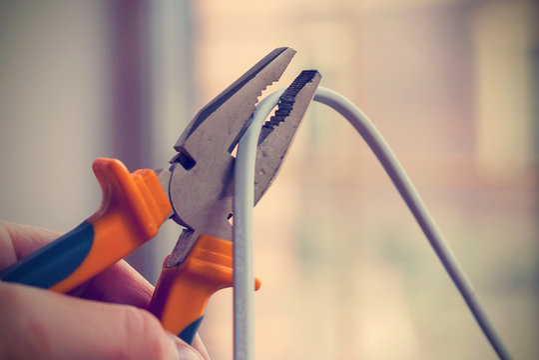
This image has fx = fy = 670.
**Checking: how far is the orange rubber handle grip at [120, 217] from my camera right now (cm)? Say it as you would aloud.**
nineteen centimetres

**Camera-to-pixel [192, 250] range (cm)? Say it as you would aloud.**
twenty-one centimetres

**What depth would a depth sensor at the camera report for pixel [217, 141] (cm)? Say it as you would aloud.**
twenty-one centimetres

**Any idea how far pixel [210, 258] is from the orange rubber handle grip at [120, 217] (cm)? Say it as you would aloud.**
three centimetres

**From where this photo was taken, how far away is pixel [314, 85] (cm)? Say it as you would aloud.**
twenty-two centimetres

